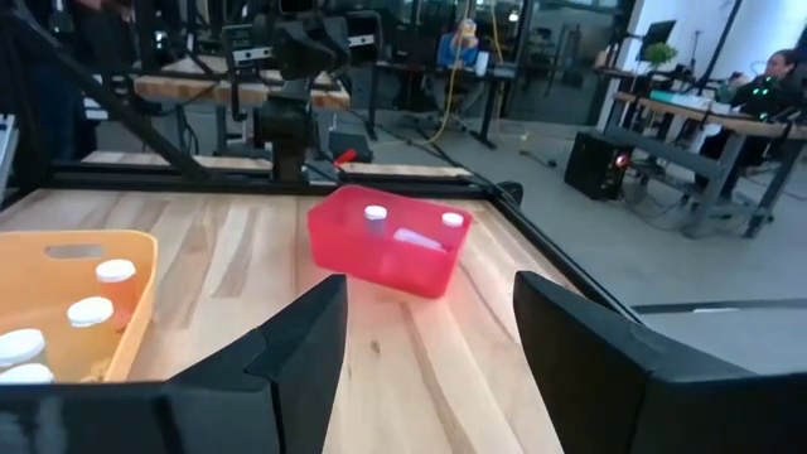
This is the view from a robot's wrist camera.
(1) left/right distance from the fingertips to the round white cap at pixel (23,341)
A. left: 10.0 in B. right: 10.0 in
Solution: A
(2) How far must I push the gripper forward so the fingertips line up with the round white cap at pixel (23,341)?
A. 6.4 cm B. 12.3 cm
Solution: B
